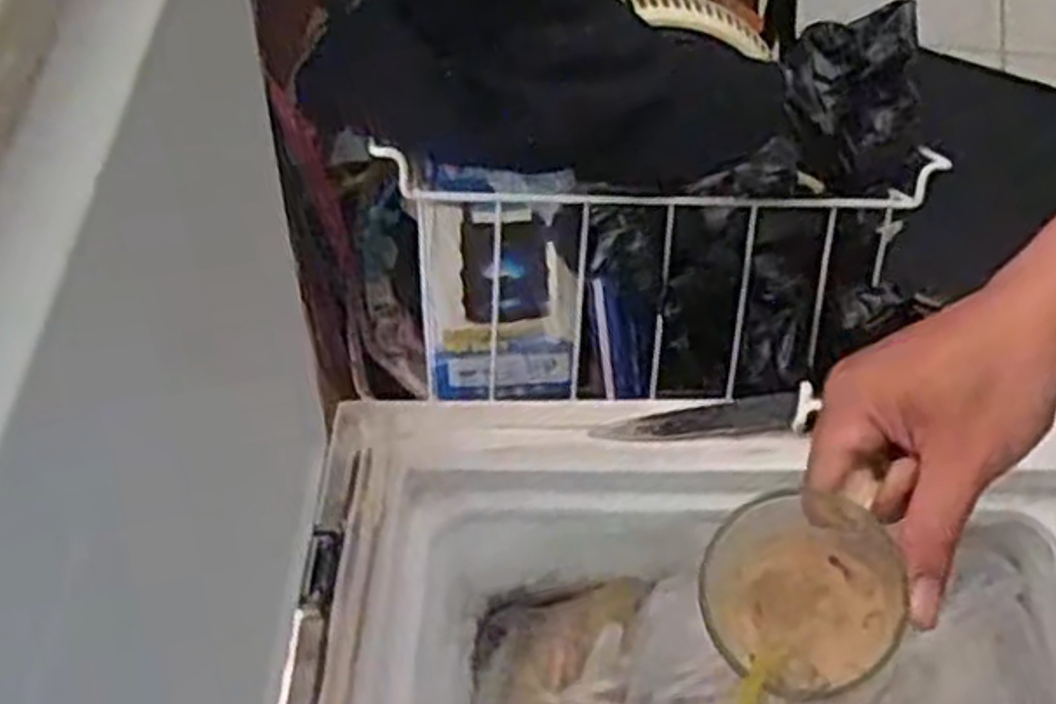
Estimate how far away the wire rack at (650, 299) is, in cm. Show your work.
Edges: (362, 296), (928, 303)
Physical span ≈ 36.9 cm
Span in pixels = sqrt((928 - 362)^2 + (303 - 296)^2) = 566 px
Focal length ≈ 1090 px
Distance from the camera = focal length * physical span / span in pixels = 1090 * 36.9 / 566 = 71.1 cm
